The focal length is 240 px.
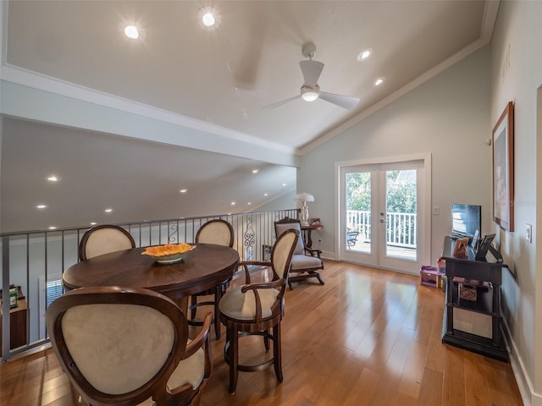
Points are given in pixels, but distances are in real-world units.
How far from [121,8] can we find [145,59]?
1.42ft

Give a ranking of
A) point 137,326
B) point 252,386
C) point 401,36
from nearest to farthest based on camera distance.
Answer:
point 137,326 → point 252,386 → point 401,36

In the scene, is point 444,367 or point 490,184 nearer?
point 444,367

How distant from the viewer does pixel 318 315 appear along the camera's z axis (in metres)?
2.71

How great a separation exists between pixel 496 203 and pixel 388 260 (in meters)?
1.93

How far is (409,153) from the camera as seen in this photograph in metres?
4.01

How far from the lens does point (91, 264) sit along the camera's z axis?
1.71 m

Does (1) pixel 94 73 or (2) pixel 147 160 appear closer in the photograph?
(1) pixel 94 73

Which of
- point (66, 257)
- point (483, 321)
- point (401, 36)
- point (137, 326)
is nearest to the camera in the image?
point (137, 326)

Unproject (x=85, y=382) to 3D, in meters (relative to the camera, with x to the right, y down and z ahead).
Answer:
(-0.68, 0.66, 0.87)

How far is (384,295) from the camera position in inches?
127

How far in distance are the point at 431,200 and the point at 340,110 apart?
2116mm

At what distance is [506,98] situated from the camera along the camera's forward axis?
2395 mm

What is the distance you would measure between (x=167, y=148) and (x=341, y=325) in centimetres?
313

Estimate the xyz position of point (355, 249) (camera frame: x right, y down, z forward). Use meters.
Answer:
(1.67, 0.93, 4.72)

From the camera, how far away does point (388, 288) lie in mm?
3486

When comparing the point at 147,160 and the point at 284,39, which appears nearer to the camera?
the point at 284,39

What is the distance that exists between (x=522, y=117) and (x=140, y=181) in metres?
4.61

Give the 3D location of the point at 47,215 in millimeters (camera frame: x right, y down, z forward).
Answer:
(-3637, 199, 3865)

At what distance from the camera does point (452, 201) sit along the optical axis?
3.67m

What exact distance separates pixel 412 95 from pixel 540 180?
309cm

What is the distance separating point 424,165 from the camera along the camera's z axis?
388 centimetres

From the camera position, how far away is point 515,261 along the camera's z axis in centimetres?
201
